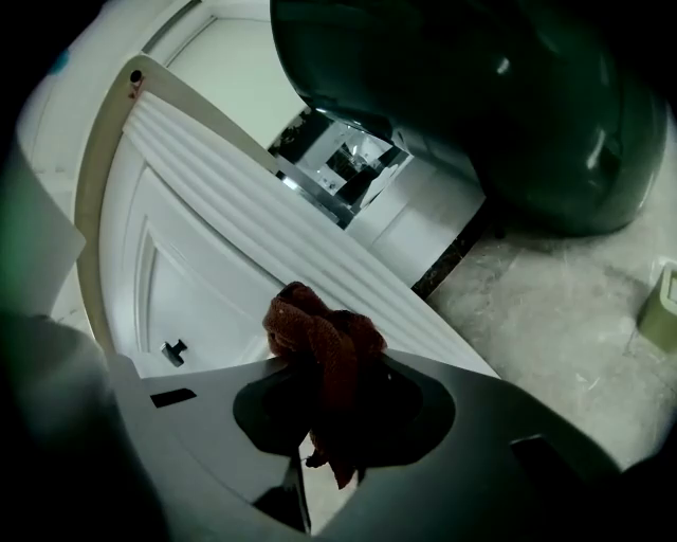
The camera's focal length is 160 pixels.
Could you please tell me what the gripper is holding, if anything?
The gripper is holding a crumpled reddish-brown cloth.
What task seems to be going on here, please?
Possibly wiping or moving a cloth
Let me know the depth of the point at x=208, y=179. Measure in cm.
Approx. 7.7 centimeters
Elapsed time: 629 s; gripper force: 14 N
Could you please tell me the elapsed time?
629 s
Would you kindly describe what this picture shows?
A wide-angle wrist view shows a gripper with a reddish-brown cloth in front of white cabinetry, with a large, shiny dark green object and a pale marbled surface nearby.
